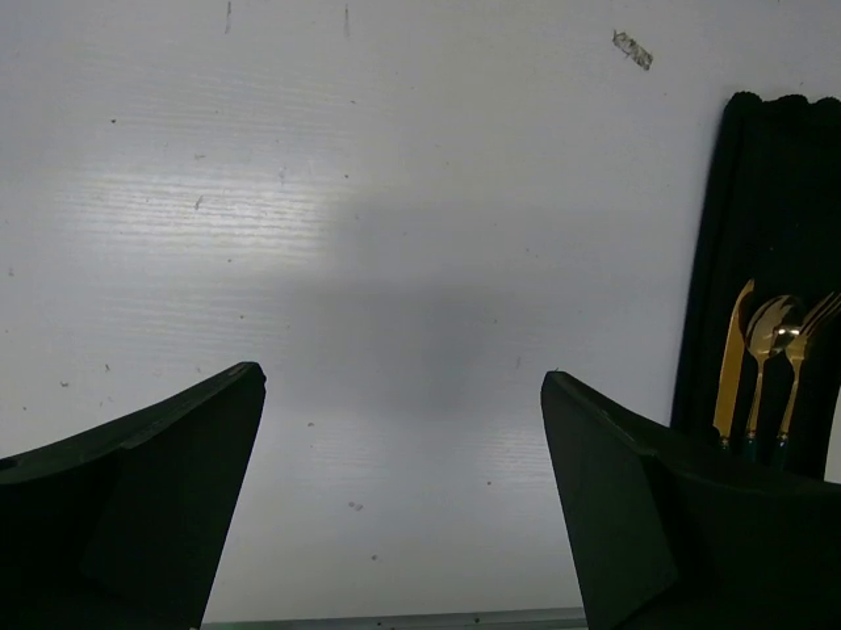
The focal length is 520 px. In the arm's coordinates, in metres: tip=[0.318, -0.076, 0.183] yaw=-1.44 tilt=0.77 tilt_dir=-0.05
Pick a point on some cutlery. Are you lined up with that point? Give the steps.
Cutlery: at (733, 347)
Going straight down, the gripper lands at: (365, 312)
Offset right in the picture ~ 0.250 m
Offset up in the picture ~ -0.026 m
Picture right, in the arm's axes = (cos(yaw), sin(yaw)) = (cos(-1.44), sin(-1.44)) = (0.130, -0.991)
Picture up, in the arm's axes = (-sin(yaw), cos(yaw)) = (0.991, 0.130)
Move = offset right * picture right + offset up * picture up = 0.250 * (0.130, -0.991) + (-0.026) * (0.991, 0.130) = (0.007, -0.251) m
New position = tip + move = (0.318, -0.076) + (0.007, -0.251) = (0.325, -0.327) m
Length of the move = sqrt(0.007**2 + (-0.251)**2) = 0.251 m
Lined up (within 0.02 m)? 0.251 >= 0.02, so no
